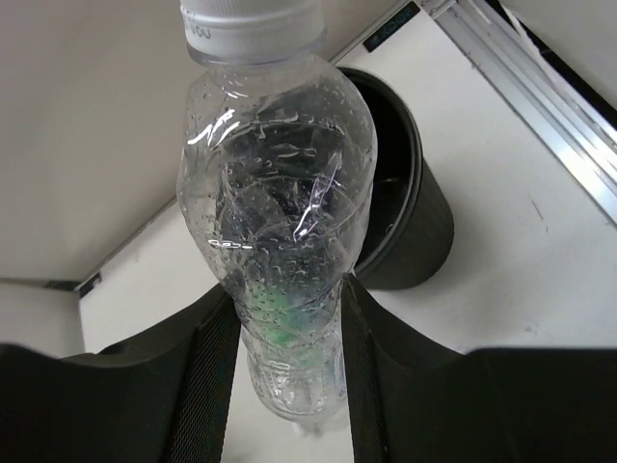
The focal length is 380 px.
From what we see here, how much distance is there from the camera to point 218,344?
0.10 metres

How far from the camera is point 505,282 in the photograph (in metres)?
0.50

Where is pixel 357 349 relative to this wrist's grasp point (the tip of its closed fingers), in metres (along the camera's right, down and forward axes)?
(0.016, 0.006, -0.073)

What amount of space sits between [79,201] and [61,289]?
1.296 feet

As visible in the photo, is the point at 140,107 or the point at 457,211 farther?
the point at 140,107

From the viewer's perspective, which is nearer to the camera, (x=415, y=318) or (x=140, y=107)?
(x=415, y=318)

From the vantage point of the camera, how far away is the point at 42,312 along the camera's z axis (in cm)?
99.0

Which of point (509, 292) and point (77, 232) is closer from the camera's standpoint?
point (509, 292)

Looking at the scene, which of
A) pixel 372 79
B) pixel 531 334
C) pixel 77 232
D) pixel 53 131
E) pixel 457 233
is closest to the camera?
pixel 372 79

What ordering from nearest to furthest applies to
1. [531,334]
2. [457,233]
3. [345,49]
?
[531,334] < [457,233] < [345,49]

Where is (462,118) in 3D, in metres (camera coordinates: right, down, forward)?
(0.236, -0.183, 0.576)

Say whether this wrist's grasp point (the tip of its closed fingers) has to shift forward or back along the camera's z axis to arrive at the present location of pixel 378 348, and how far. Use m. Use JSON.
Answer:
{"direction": "back", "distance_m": 0.073}

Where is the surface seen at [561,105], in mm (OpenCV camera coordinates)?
(351, -183, 517)

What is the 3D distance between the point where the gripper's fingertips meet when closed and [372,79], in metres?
0.27

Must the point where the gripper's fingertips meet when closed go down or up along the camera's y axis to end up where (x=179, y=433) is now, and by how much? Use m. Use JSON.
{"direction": "down", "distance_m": 0.021}

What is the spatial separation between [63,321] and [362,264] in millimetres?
1021

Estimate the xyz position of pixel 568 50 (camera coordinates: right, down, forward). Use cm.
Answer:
(36.7, -26.3, 52.7)

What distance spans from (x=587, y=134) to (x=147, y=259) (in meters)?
0.89

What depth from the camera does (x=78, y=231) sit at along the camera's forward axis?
89.7cm

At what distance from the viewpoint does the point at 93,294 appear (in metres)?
1.01

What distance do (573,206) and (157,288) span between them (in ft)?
2.67

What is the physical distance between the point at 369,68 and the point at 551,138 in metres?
0.33

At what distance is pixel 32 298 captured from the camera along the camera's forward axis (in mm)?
982

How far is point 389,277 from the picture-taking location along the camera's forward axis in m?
0.42

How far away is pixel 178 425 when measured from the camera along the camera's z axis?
70mm

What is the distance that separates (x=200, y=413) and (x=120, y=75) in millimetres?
670

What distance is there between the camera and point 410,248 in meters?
0.38
